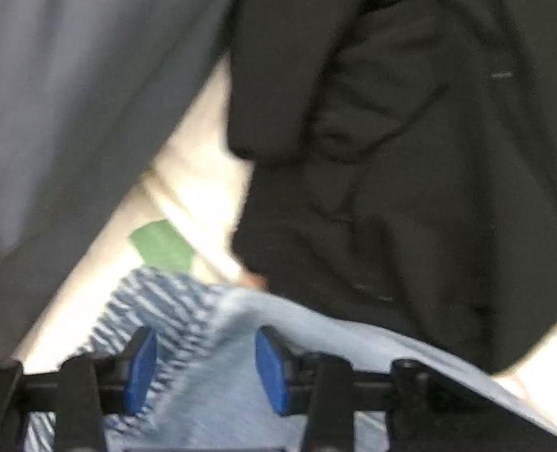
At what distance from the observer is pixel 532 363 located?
17.5cm

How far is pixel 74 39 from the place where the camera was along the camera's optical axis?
0.472 feet

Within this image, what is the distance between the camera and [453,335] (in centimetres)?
16.7

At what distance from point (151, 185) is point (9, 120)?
0.092 m

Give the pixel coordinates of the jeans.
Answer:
(237,405)

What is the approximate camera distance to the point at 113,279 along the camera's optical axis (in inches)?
8.32

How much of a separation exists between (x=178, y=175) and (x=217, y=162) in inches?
0.93

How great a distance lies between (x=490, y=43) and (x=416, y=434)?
162 millimetres

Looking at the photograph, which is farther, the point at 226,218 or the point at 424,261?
the point at 226,218

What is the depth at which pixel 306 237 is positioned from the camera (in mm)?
189

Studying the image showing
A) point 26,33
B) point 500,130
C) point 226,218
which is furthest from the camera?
point 226,218

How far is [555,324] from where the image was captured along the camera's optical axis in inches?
6.54

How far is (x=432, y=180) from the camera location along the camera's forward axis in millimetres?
170

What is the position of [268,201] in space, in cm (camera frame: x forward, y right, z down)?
(19.7, -0.4, -1.1)

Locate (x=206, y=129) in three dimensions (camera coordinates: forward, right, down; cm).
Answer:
(21.3, -3.7, -5.1)

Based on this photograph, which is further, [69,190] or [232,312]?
[69,190]

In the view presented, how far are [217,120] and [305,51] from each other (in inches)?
2.52

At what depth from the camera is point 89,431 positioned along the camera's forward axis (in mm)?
61
